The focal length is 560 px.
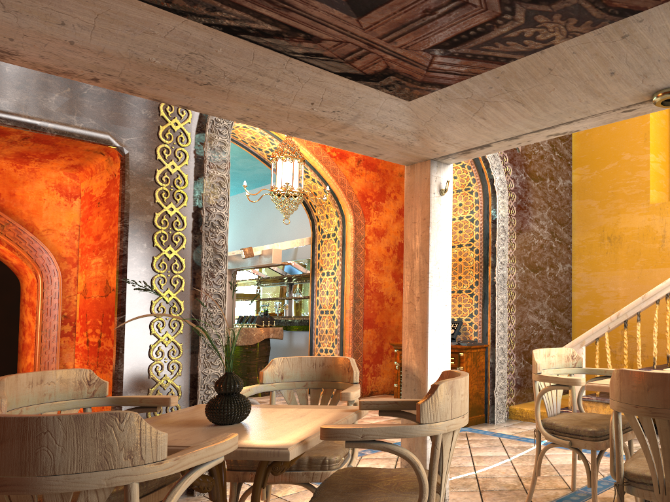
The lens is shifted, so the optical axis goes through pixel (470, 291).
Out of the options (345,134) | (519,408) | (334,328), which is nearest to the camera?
(345,134)

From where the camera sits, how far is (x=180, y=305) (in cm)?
449

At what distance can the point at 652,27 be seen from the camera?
213cm

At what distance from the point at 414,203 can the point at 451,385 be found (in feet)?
5.75

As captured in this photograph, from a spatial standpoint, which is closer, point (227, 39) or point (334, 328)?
point (227, 39)

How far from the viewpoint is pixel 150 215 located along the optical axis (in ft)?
14.3

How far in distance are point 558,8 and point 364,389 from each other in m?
8.50

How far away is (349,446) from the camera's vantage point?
2190 millimetres

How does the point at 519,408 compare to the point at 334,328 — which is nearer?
the point at 519,408

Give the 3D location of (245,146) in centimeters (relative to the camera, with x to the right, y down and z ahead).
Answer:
(-377, -242, 929)

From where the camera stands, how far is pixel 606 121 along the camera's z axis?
2951 millimetres

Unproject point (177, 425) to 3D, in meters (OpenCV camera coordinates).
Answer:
(-1.32, 0.61, 2.54)

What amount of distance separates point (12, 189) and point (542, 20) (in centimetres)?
678

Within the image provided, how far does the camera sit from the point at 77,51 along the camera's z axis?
6.99 ft

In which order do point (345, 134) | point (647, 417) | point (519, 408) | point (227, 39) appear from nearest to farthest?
point (227, 39), point (647, 417), point (345, 134), point (519, 408)

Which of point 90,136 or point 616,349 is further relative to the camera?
point 616,349

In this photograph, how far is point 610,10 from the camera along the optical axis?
2055 millimetres

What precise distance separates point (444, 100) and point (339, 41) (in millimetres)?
712

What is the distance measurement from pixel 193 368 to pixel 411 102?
3.00m

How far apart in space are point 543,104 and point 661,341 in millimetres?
5965

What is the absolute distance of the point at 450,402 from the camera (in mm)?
2323

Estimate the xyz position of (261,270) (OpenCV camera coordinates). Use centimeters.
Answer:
(-472, -47, 1264)

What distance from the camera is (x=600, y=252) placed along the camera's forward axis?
28.4 feet
